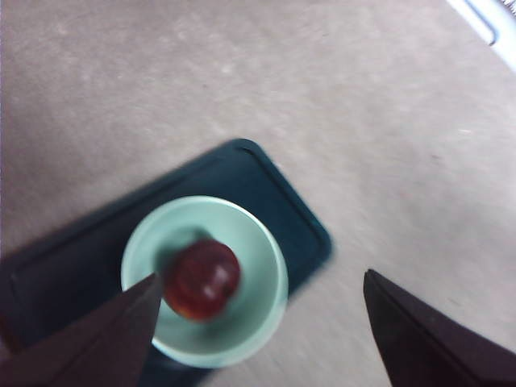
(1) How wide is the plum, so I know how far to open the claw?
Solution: The plum has a width of 5.8cm.
